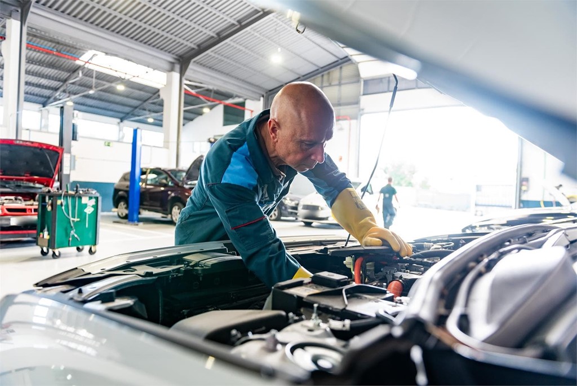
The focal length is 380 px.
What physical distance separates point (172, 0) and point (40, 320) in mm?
9757

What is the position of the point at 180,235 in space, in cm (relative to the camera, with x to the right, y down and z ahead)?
(-57, 22, 203)

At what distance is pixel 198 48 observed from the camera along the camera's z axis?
11.4 meters

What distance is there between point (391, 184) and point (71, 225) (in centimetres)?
624

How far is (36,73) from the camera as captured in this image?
45.8 feet

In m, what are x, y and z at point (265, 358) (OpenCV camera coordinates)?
(-0.04, 0.30, 0.71)

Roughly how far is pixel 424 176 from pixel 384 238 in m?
24.0

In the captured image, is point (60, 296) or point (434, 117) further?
point (434, 117)

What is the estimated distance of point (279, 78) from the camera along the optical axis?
13.9 metres

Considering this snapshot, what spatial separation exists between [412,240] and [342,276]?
1021mm

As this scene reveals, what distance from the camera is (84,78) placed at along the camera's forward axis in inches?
579

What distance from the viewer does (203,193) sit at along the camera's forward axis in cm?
186

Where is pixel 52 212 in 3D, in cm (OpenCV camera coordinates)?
(-290, 24, 473)

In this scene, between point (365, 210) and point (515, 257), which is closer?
point (515, 257)

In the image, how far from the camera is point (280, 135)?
1.69m

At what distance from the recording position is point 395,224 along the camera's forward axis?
949cm

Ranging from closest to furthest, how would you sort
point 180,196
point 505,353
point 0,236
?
point 505,353, point 0,236, point 180,196

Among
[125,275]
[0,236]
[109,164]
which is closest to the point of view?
[125,275]

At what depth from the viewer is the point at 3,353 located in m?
1.02

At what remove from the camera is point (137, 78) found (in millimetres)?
13172

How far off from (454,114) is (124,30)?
32.4 ft

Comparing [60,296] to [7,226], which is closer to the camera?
[60,296]

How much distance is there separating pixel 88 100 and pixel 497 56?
1967 cm
